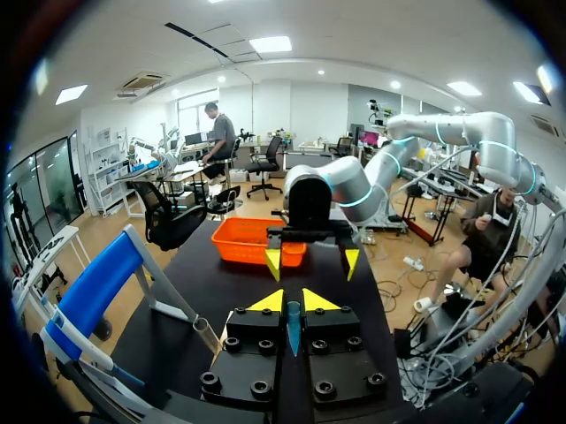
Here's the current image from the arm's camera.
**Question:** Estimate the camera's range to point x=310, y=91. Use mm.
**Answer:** 3997 mm

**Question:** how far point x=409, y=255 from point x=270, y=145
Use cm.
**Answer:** 269.1 cm

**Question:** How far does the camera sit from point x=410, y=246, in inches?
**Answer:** 75.6 in

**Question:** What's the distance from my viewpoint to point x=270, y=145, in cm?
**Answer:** 302.1 cm

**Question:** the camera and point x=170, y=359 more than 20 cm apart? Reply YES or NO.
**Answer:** YES

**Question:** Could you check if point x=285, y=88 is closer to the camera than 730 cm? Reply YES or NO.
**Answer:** YES

